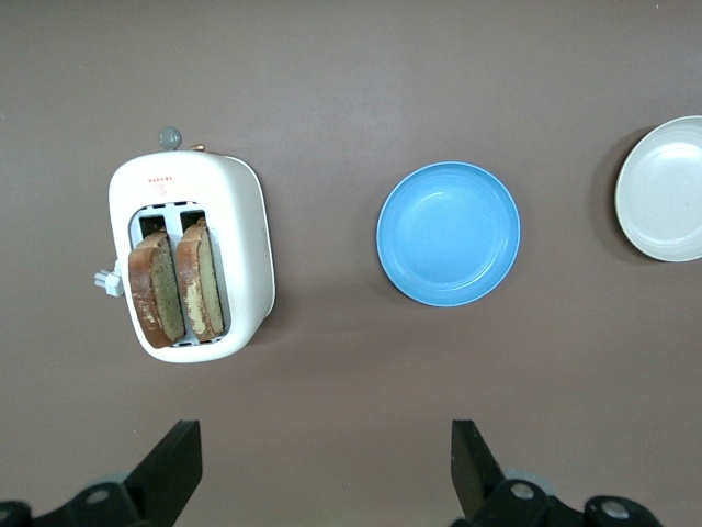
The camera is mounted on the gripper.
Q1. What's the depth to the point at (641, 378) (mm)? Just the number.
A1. 655

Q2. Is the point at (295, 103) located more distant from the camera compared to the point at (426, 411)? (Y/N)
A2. N

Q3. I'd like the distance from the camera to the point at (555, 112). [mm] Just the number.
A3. 580

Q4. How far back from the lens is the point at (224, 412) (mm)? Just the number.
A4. 637

